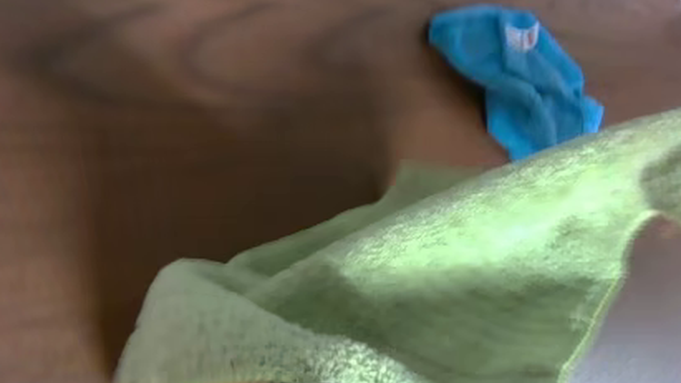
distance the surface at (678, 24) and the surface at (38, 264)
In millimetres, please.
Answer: Roughly 888 millimetres.
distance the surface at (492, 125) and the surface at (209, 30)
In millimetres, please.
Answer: Roughly 274 millimetres.
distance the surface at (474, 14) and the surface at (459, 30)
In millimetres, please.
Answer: Roughly 30 millimetres.
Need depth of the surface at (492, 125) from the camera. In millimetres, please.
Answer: Roughly 513 millimetres.
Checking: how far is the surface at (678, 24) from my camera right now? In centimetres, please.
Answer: Roughly 82.1 centimetres.
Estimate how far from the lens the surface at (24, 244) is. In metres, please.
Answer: Roughly 0.275 metres.
